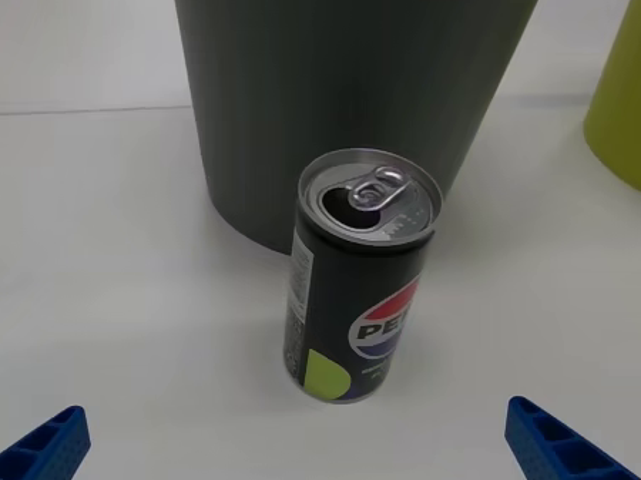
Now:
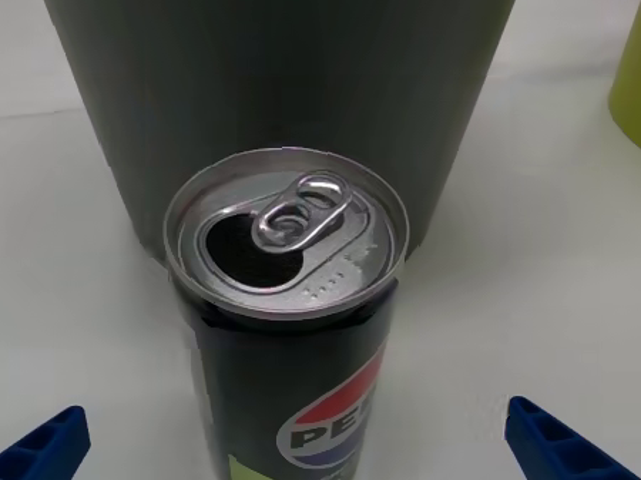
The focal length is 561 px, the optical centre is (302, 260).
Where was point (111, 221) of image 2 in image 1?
[195, 196]
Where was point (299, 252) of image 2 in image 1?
[378, 211]
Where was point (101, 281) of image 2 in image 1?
[192, 240]
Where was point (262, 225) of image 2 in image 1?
[355, 195]
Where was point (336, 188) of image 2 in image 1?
[399, 177]
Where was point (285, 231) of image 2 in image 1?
[369, 199]
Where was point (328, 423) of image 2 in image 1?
[383, 322]
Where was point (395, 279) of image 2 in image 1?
[433, 230]
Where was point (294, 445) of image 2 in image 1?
[359, 336]
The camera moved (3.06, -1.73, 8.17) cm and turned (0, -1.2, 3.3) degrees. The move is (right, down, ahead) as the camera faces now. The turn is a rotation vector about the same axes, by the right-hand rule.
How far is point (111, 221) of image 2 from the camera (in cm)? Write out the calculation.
In image 1: (195, 196)
Lens distortion: small
Without the rotation = (195, 196) rotated by (0, 1.2, -3.3) degrees = (204, 202)
Parallax in x = 204 - 111 = 93 px
Pixels from centre = 204 - 302 = -98 px
Depth = (focal length * move right - pixels from centre * move ahead) / parallax = (561 * 3.06 - (-98) * 8.17) / 93 = (1716.66 - (-800.66)) / 93 = 2517.32 / 93 = 27.1 cm
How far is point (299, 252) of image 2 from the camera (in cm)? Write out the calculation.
In image 1: (378, 211)
Lens distortion: small
Without the rotation = (378, 211) rotated by (0, 1.2, -3.3) degrees = (387, 206)
Parallax in x = 387 - 299 = 88 px
Pixels from centre = 387 - 302 = 85 px
Depth = (focal length * move right - pixels from centre * move ahead) / parallax = (561 * 3.06 - 85 * 8.17) / 88 = (1716.66 - 694.45) / 88 = 1022.21 / 88 = 11.6 cm
